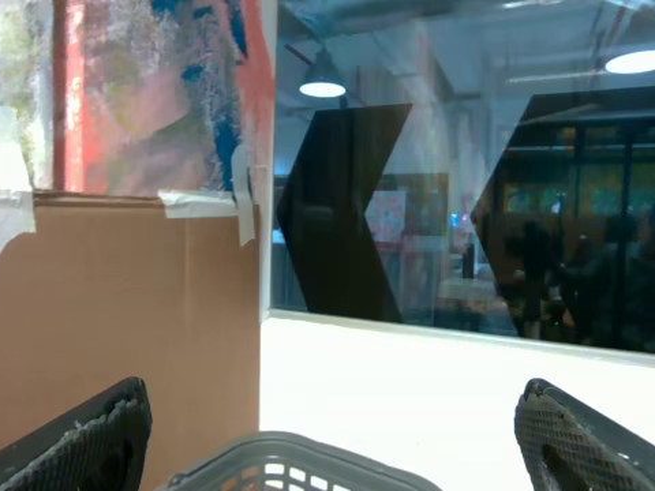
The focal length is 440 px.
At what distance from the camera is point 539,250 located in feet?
2.446

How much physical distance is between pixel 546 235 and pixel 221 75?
625 millimetres

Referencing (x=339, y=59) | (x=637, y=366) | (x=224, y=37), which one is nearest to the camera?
(x=637, y=366)

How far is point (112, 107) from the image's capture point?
59.4cm

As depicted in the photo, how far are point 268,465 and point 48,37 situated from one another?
2.005 ft

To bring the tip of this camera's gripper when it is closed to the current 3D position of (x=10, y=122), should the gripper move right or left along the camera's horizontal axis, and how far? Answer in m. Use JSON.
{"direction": "left", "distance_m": 0.348}

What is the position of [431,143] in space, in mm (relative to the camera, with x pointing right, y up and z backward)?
(190, 185, -806)

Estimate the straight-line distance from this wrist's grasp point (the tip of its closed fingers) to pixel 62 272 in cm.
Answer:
55.5

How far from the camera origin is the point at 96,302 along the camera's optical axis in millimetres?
588

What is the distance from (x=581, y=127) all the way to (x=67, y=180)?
0.755 m

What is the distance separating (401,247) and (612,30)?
48.1 centimetres

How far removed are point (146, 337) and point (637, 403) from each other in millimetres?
757

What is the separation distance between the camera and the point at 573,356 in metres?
0.720

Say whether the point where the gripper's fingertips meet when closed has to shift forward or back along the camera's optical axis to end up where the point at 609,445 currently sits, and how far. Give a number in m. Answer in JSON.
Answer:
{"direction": "back", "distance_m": 0.031}

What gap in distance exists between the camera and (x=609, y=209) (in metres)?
0.700

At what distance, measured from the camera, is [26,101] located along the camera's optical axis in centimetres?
49.6

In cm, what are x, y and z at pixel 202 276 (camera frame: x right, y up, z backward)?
(-21.6, -5.3, -77.0)

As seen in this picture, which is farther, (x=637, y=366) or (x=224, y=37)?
(x=224, y=37)

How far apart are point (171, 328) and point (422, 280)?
17.74 inches

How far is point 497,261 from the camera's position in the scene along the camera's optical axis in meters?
0.775

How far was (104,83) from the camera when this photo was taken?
58.0 centimetres

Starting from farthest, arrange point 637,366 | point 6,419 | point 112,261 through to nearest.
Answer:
point 637,366 > point 112,261 > point 6,419

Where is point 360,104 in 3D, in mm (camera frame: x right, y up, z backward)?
(65, 273, -856)

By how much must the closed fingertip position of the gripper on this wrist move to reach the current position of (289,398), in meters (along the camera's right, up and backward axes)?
(-0.079, -0.290, -0.839)

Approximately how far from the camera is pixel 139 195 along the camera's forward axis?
0.644m

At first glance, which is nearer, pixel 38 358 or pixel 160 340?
pixel 38 358

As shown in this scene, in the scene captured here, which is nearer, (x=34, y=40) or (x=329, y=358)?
(x=34, y=40)
